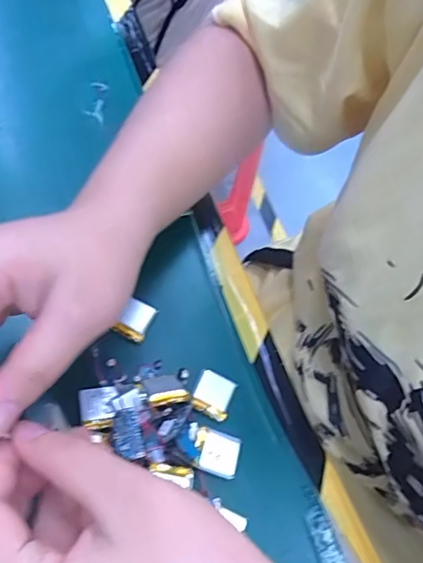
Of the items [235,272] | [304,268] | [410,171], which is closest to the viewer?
[410,171]

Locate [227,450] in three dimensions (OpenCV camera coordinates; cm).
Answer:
(0.6, 9.1, 26.9)

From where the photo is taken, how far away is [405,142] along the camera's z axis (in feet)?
0.866

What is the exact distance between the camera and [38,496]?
0.199 metres

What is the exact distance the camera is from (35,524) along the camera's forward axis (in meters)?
0.191

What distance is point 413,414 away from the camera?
0.875ft

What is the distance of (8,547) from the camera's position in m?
0.152

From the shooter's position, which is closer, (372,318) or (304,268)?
(372,318)

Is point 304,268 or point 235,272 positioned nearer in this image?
point 235,272

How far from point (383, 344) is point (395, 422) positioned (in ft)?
0.131

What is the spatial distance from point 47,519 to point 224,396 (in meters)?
0.121

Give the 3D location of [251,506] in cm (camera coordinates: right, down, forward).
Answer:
(1.8, 11.6, 25.8)

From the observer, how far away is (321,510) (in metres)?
0.269

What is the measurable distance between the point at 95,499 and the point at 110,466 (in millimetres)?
13

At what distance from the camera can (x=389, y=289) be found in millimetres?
274

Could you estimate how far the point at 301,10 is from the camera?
11.48 inches

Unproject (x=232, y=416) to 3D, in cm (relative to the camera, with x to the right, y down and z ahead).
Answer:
(0.9, 7.6, 28.0)

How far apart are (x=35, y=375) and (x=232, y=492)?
5.08 inches

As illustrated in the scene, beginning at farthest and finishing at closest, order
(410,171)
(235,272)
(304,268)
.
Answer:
(304,268) → (235,272) → (410,171)

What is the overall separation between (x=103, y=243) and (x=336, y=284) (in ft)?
0.475

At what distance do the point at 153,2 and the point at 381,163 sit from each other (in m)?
0.509

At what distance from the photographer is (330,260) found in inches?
12.14
